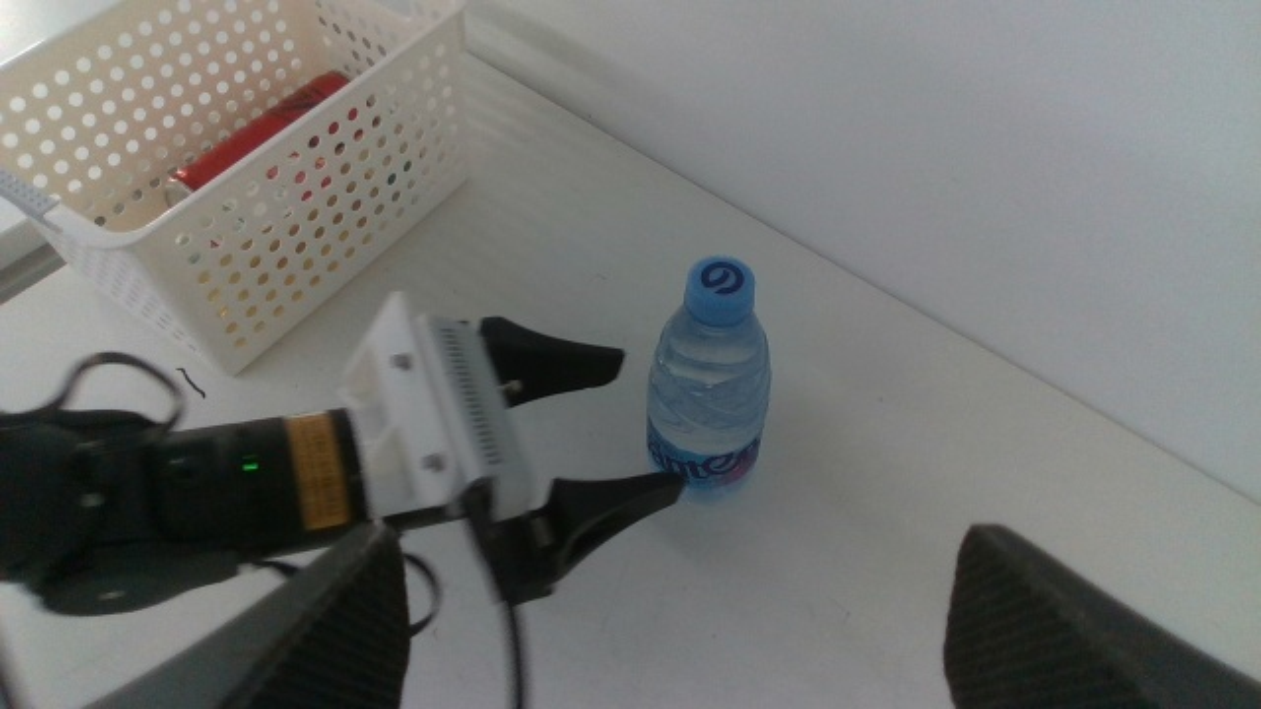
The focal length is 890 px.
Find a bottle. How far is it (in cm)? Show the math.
Pixel: (712, 363)
Edges: (651, 378), (769, 378)
Size in pixels = 769 - 651 = 118 px
Physical size ≈ 5.8 cm
Depth = focal length · physical size / size in pixels = 890 · 5.8 / 118 = 43.7 cm
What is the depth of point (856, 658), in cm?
47.4
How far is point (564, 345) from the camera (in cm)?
43.7
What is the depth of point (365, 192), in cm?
57.9
